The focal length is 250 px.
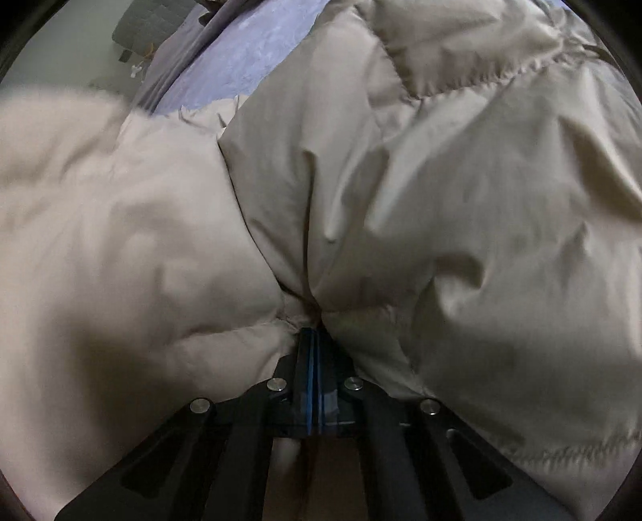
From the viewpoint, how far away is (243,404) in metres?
0.067

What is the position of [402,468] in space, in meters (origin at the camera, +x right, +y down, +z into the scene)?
(0.020, 0.046, 0.042)

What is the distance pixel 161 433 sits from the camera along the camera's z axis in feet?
0.171

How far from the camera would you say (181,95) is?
32.5 cm

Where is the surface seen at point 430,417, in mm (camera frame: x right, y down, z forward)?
(34, 43, 59)

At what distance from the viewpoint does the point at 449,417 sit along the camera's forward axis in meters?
0.058

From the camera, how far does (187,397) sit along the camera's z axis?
7.8 centimetres

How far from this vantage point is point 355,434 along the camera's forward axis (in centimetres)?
6.2

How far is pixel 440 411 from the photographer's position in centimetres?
6.1

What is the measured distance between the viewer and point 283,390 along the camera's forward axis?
0.247 ft

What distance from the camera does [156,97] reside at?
1.452ft

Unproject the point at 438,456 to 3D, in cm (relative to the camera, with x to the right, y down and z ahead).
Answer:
(3.1, 4.7, 4.4)
